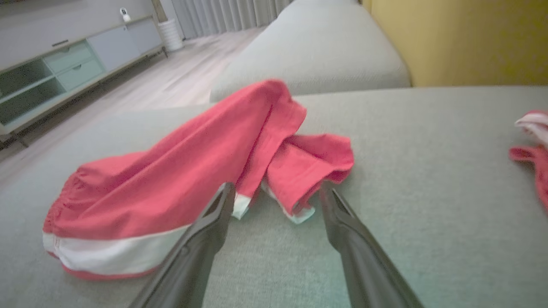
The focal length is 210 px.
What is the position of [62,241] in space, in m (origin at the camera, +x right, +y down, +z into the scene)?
(-0.196, 0.065, 0.186)

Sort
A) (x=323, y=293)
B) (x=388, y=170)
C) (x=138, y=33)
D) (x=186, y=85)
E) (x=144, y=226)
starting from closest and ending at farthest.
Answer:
(x=323, y=293)
(x=144, y=226)
(x=388, y=170)
(x=186, y=85)
(x=138, y=33)

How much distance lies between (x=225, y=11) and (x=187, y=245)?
4.125m

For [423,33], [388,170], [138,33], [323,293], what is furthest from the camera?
[138,33]

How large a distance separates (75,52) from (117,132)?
7.089ft

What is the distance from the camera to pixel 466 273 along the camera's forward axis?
0.448 ft

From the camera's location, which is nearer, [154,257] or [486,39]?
[154,257]

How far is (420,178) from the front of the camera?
0.194 m

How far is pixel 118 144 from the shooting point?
371 millimetres

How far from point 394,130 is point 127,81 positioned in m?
2.830

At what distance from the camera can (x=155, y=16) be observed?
277.0 centimetres

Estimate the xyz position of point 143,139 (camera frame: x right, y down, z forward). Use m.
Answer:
(-0.227, -0.055, 0.362)

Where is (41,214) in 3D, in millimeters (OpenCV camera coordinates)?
(-317, 59, 272)

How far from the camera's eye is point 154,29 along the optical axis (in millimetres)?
2551

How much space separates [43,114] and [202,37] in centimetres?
259.8

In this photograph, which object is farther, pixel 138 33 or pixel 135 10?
pixel 135 10

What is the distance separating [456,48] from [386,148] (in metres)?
0.347

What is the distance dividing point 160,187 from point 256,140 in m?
0.094

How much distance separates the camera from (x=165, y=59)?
8.963 feet

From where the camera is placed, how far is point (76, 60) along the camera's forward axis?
1763mm

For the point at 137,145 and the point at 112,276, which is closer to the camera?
the point at 112,276

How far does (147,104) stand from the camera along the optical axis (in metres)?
1.608

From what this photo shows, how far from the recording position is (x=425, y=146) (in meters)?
0.223
